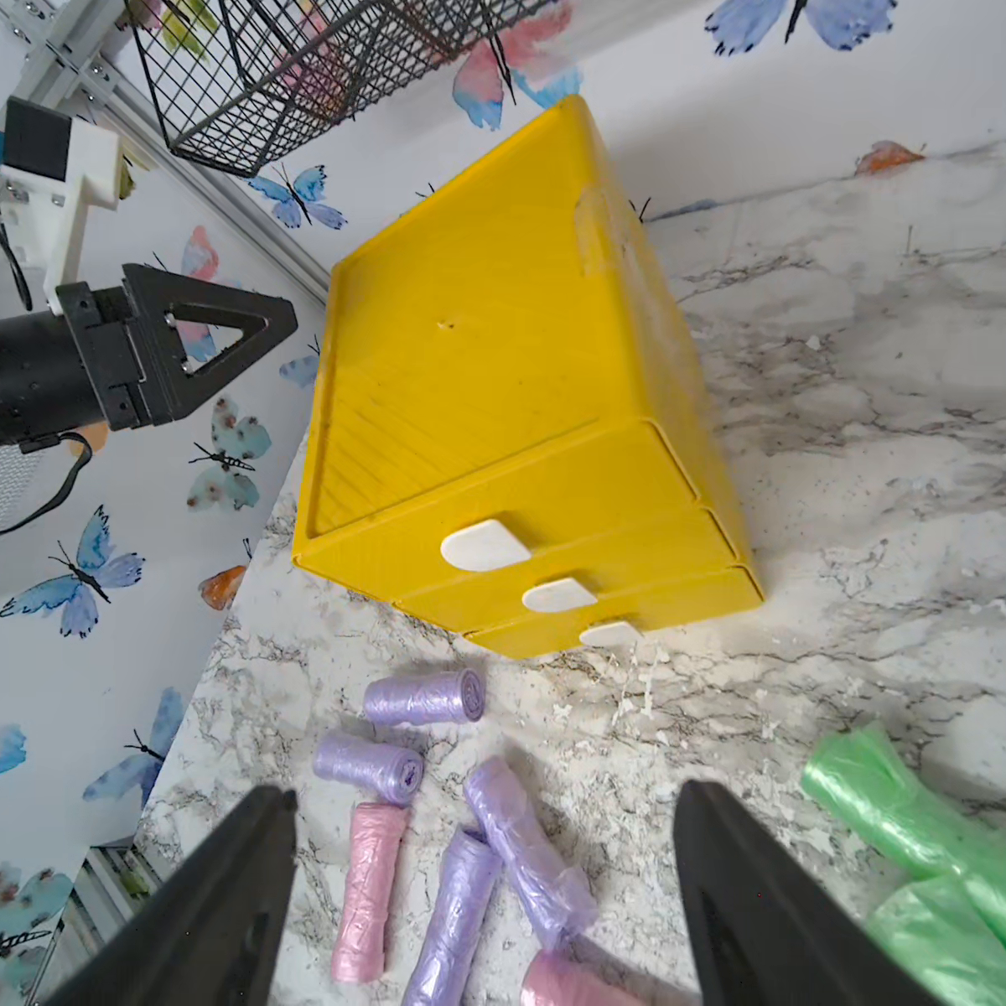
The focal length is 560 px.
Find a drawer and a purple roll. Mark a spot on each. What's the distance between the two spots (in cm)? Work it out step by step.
Drawer: pixel (680, 602), depth ≈ 33.9 cm
Purple roll: pixel (552, 885), depth ≈ 33.2 cm
Difference in the image plane ≈ 17.4 cm
Depth difference = 33.9 − 33.2 = 0.7 cm
Total distance = √(difference in the image plane² + depth difference²) = √(17.4² + 0.7²) = 17.4 cm
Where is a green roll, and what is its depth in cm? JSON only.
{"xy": [859, 780], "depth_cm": 27.4}
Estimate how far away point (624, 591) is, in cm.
32.3
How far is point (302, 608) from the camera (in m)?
0.62
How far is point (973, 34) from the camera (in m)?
0.34
